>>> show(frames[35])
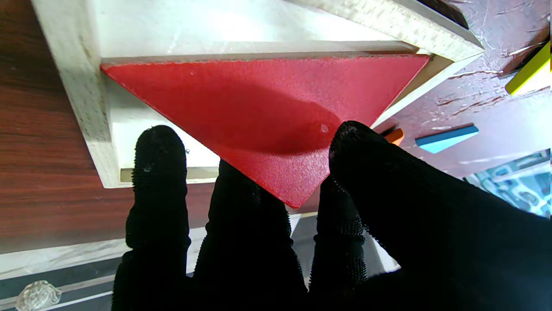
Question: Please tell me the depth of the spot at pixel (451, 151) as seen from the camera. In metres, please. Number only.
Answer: 0.33

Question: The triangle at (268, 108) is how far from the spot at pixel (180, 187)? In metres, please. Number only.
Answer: 0.05

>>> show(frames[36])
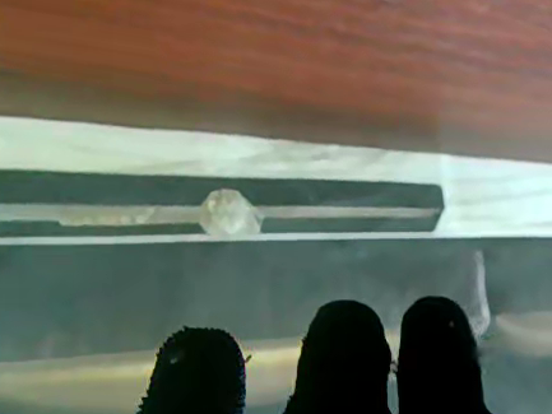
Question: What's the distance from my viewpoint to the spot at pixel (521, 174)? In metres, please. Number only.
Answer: 0.70

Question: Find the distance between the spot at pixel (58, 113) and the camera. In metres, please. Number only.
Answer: 0.55

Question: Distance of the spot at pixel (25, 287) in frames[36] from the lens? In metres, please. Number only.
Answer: 0.55

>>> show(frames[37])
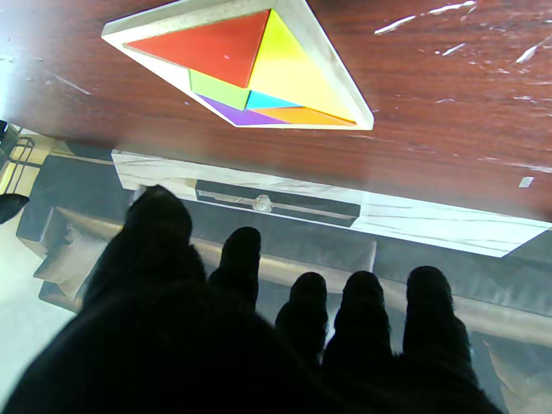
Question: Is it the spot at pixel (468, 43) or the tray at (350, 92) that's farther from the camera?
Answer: tray at (350, 92)

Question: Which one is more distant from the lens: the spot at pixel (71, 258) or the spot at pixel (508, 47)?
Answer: spot at pixel (71, 258)

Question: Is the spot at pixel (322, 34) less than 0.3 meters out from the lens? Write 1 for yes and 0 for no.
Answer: 1

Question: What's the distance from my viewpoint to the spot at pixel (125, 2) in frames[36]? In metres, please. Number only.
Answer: 0.35

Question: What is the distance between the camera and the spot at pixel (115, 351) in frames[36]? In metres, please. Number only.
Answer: 0.56

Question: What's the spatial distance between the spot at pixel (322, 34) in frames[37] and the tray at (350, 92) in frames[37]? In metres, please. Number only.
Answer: 0.06

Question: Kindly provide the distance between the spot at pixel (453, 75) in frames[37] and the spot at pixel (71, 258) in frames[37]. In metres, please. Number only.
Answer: 0.82

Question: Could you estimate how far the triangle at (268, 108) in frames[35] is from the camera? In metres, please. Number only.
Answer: 0.10

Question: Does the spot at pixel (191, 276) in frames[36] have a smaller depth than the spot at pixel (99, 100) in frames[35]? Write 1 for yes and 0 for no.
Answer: 0

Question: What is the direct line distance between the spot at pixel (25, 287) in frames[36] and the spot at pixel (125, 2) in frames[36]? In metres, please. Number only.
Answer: 0.27

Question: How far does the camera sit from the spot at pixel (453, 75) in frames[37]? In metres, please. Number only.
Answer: 0.19

